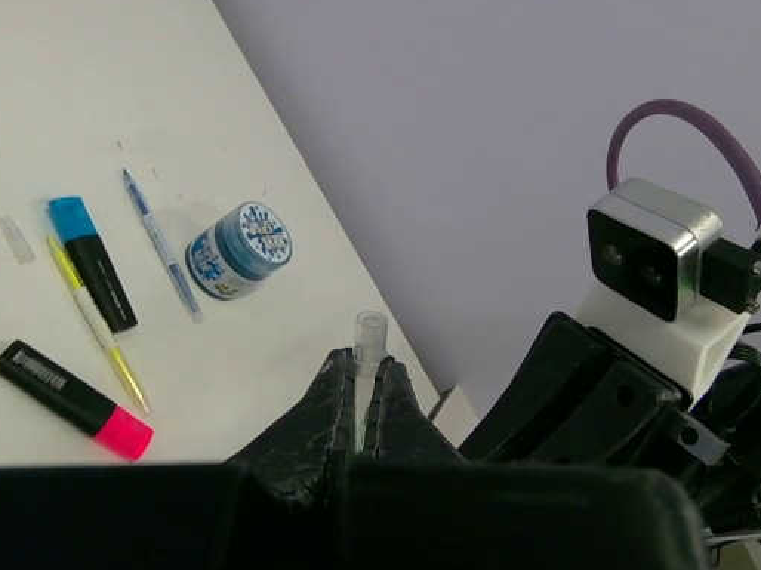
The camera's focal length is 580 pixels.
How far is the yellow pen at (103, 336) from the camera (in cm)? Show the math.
Actual size: about 14.1 cm
Opposite edges: (49, 237), (146, 412)
Size in the image = sqrt((146 - 49)^2 + (412 - 237)^2) = 200 px
Distance = focal length * actual size / size in the image = 580 * 14.1 / 200 = 40.9 cm
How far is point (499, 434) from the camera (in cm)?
21.4
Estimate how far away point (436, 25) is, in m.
0.702
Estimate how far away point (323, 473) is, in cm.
7.6
